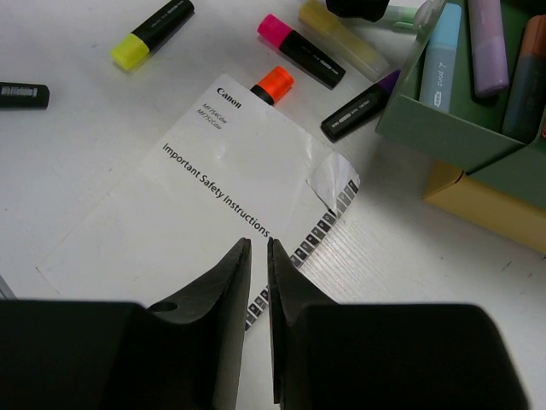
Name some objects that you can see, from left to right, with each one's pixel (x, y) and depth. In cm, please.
black marker: [12, 95]; 32.8 cm
translucent yellow marker: [150, 34]; 34.8 cm
white instruction booklet: [232, 167]; 31.4 cm
orange highlighter: [278, 82]; 34.2 cm
pink highlighter: [313, 61]; 35.1 cm
yellow highlighter: [357, 52]; 35.9 cm
black marker: [357, 112]; 34.0 cm
light blue marker: [436, 90]; 26.1 cm
yellow box: [449, 189]; 28.3 cm
green box: [468, 137]; 21.8 cm
purple highlighter: [490, 71]; 26.1 cm
brown marker: [526, 104]; 25.6 cm

